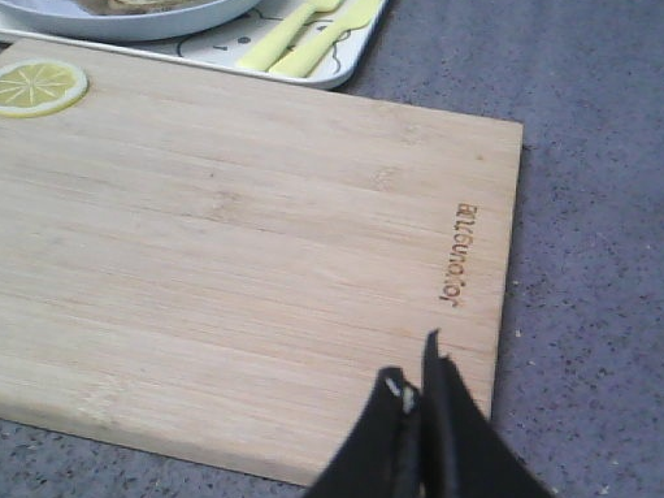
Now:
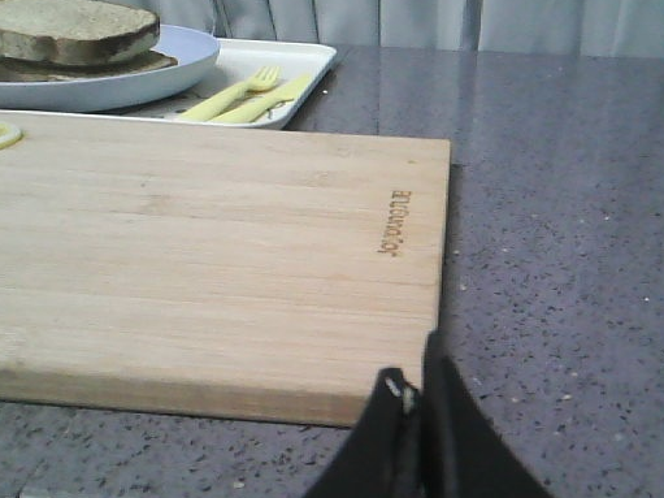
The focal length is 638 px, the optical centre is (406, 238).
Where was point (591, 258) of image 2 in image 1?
[651, 302]
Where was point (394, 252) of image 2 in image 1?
[455, 301]
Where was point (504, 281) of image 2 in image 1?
[560, 328]
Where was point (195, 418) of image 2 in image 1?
[267, 480]
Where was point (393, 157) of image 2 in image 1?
[461, 149]
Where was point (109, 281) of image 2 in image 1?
[188, 318]
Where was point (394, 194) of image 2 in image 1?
[459, 209]
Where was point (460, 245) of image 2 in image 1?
[520, 271]
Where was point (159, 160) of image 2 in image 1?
[226, 136]
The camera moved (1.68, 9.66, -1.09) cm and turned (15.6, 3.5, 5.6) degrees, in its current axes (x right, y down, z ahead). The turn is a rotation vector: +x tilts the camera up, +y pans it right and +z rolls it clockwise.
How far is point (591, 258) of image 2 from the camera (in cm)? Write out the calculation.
In image 1: (651, 302)
Lens distortion: small
Without the rotation = (651, 302) rotated by (-15.6, -3.5, -5.6) degrees = (635, 459)
Disparity in y = 459 − 258 = 201 px
Pixels from centre = 459 − 238 = 221 px
Depth = (focal length × move down − pixels from centre × move ahead) / disparity = (638 × 9.66 − 221 × (-1.09)) / 201 = (6163.08 − (-240.89)) / 201 = 6403.97 / 201 = 31.9 cm
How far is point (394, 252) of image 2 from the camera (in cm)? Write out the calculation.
In image 1: (455, 301)
Lens distortion: small
Without the rotation = (455, 301) rotated by (-15.6, -3.5, -5.6) degrees = (433, 482)
Disparity in y = 482 − 252 = 230 px
Pixels from centre = 482 − 238 = 244 px
Depth = (focal length × move down − pixels from centre × move ahead) / disparity = (638 × 9.66 − 244 × (-1.09)) / 230 = (6163.08 − (-265.96)) / 230 = 6429.04 / 230 = 28.0 cm
